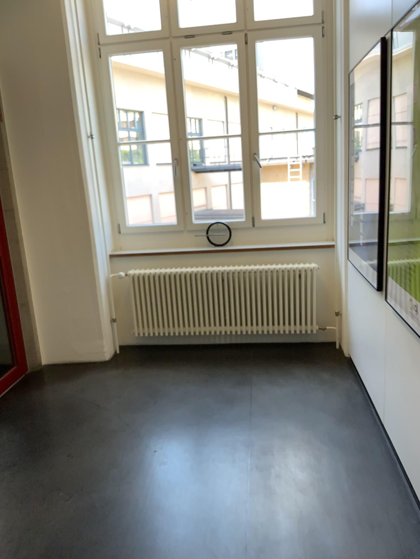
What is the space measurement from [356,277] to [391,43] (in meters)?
1.60

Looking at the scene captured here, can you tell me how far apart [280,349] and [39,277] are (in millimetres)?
2121

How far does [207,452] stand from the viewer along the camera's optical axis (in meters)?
2.63

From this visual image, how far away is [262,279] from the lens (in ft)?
13.0

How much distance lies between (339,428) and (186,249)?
2.03 m

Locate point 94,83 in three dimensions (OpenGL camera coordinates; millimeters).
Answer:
(-956, 1586, -3889)

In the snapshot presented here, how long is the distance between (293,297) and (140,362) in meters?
1.42

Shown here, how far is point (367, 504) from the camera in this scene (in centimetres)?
216

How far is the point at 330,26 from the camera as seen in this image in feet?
11.6

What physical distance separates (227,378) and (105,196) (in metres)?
1.91

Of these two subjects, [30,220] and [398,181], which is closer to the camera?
[398,181]

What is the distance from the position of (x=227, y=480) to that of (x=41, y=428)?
131 cm

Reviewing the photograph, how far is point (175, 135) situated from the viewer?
402 centimetres

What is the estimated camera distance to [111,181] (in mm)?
4160

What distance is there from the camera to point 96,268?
12.7 ft

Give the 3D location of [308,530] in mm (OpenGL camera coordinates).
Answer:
(432, -1120, -2033)

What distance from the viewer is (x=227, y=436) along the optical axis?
9.10 ft

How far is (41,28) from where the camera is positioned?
11.3 feet

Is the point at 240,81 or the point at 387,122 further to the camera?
the point at 240,81

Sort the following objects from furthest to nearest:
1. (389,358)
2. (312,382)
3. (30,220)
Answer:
(30,220), (312,382), (389,358)

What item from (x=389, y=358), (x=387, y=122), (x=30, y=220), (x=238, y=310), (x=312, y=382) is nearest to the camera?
(x=387, y=122)

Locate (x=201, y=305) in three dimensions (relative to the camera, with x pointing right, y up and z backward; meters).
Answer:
(-0.07, -0.28, -4.06)

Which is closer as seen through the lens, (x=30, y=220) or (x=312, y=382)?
(x=312, y=382)
